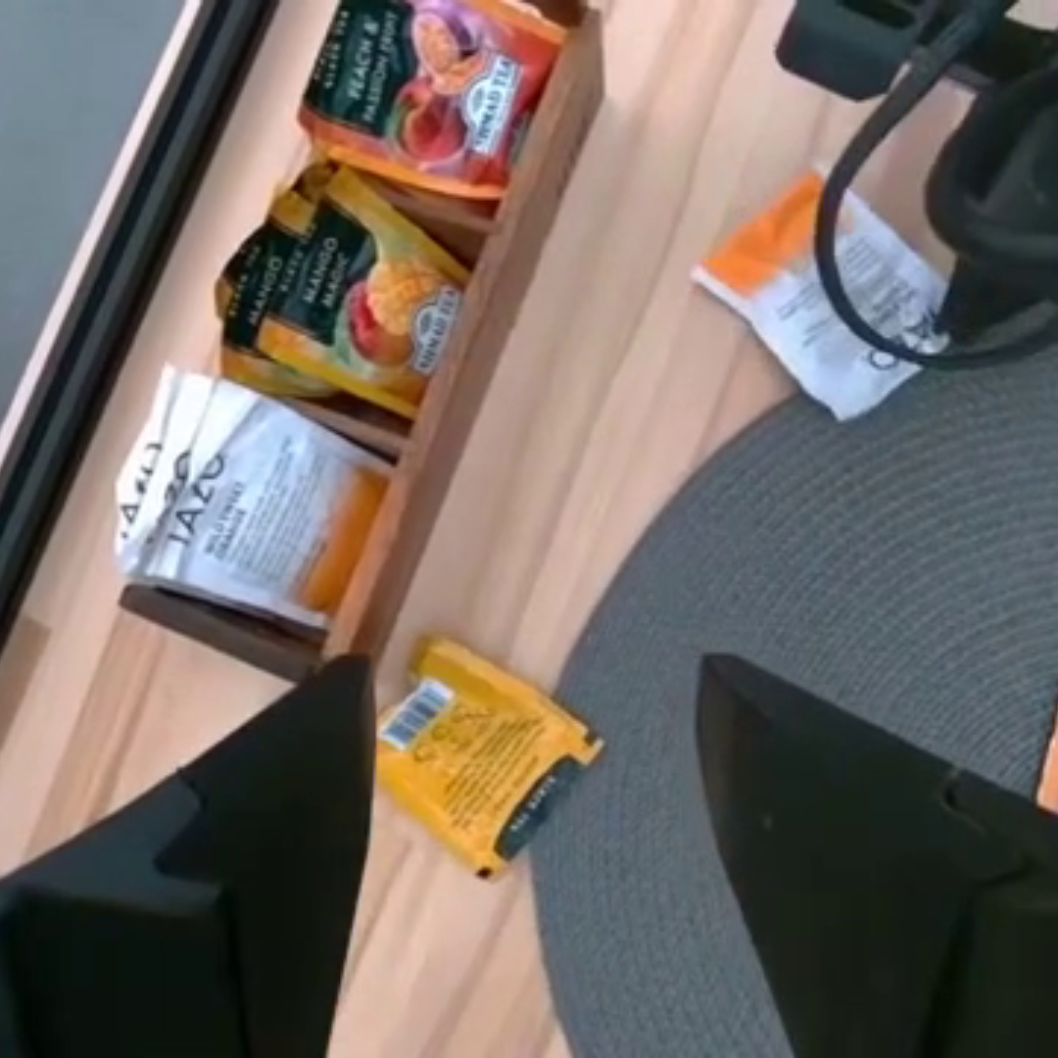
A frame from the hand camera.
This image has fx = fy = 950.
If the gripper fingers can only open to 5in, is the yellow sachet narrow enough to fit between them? yes
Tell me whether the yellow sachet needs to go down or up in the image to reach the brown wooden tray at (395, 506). up
